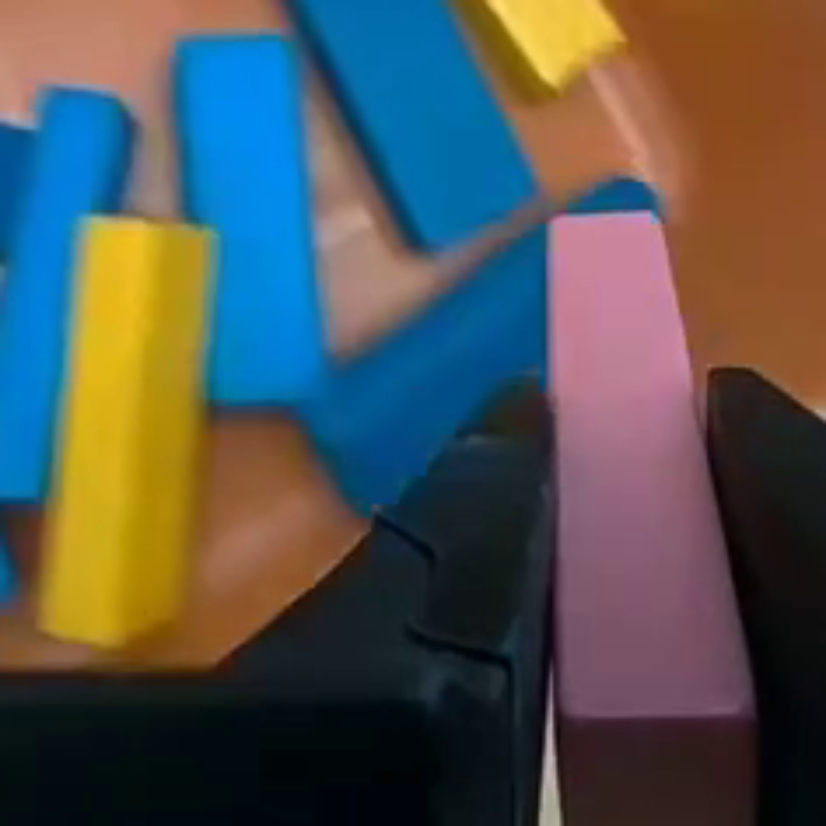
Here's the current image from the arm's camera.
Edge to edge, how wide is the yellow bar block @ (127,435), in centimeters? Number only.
2.5
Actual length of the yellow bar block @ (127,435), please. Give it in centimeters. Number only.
7.4
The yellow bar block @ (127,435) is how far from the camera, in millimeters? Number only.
199
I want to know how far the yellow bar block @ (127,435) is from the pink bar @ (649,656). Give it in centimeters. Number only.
14.2
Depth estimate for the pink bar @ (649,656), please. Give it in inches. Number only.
3.1
